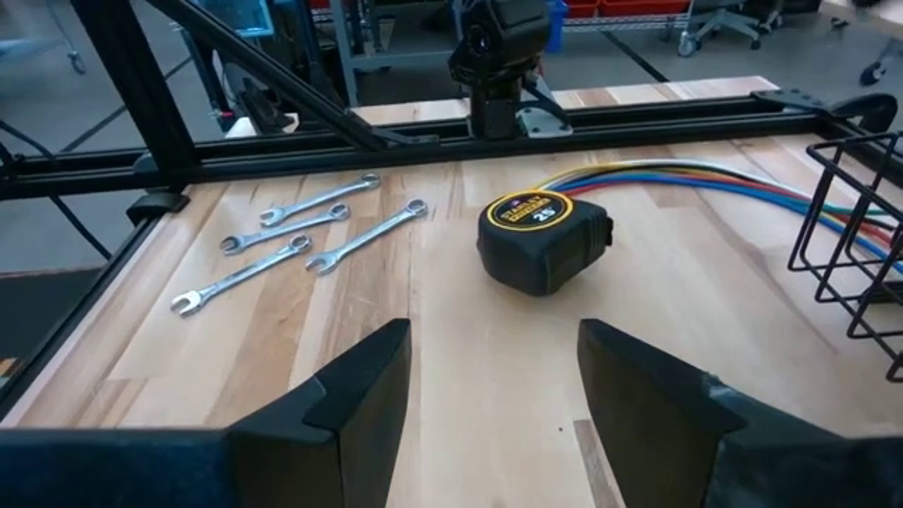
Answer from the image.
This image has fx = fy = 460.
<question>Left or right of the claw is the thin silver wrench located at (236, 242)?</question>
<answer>Confirmed: left.</answer>
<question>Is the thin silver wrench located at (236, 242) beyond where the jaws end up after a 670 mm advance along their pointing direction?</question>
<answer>No</answer>
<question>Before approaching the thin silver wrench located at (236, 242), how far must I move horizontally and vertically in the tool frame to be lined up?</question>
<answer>Move 212 mm to the left and 80 mm down.</answer>
